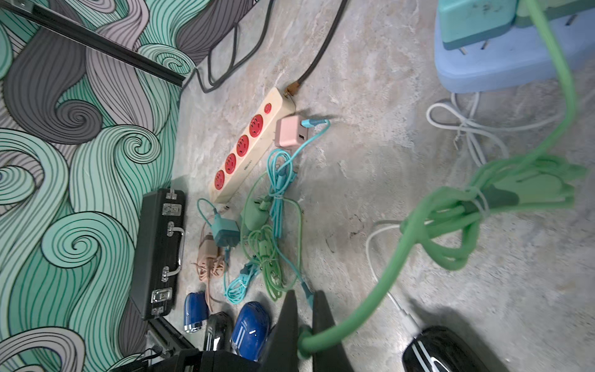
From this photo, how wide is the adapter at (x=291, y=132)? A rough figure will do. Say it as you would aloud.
five centimetres
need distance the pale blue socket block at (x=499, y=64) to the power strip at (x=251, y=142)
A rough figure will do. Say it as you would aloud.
thirty-one centimetres
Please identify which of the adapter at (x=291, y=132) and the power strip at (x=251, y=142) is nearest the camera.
the adapter
